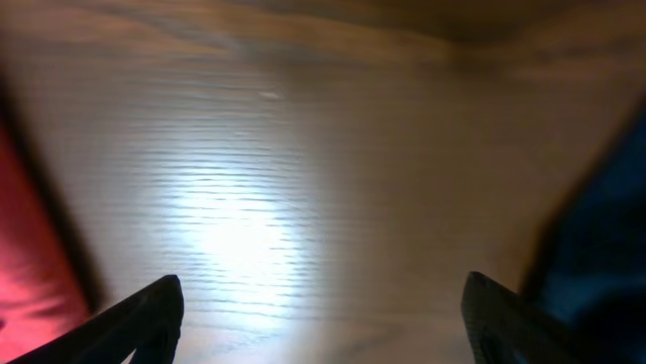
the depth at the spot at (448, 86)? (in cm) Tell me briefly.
The camera is 16.7 cm from the spot at (448, 86).

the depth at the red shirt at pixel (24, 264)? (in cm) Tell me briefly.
The camera is 17.6 cm from the red shirt at pixel (24, 264).

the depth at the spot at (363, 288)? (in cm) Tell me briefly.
The camera is 21.4 cm from the spot at (363, 288).

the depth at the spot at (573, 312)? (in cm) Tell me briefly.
The camera is 19.5 cm from the spot at (573, 312).

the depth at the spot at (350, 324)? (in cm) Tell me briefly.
The camera is 22.5 cm from the spot at (350, 324).

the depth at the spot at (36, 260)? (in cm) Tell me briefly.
The camera is 17.7 cm from the spot at (36, 260).

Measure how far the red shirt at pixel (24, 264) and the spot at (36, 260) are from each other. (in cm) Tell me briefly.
It comes to 0.6 cm.

